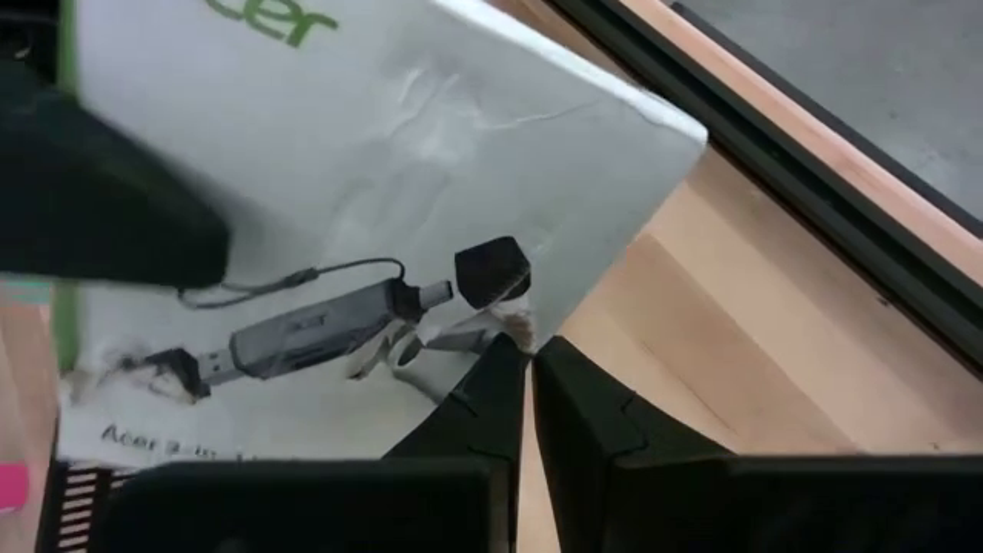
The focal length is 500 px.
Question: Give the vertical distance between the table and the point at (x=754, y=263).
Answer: Its height is 0.000 m.

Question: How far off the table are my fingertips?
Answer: I'd estimate 0.151 m.

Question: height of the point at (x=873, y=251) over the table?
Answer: Its height is 0.015 m.

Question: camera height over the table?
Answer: It's 0.258 m up.

